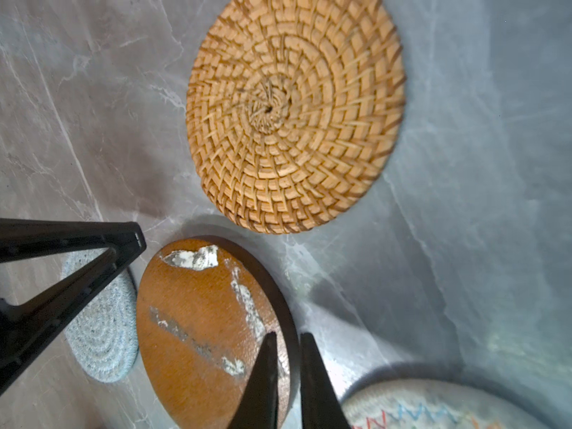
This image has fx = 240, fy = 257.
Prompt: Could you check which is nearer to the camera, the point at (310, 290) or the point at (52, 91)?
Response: The point at (310, 290).

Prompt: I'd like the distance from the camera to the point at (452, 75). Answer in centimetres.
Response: ~8.0 centimetres.

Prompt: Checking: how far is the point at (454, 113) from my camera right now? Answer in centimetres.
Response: ~8.1 centimetres.

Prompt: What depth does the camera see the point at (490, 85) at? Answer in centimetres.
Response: ~7.5 centimetres.

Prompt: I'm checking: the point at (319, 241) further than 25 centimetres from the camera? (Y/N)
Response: N.

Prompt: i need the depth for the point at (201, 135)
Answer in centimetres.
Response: ~12.8 centimetres.

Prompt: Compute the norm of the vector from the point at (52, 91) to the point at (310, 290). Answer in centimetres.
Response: ~26.5 centimetres.

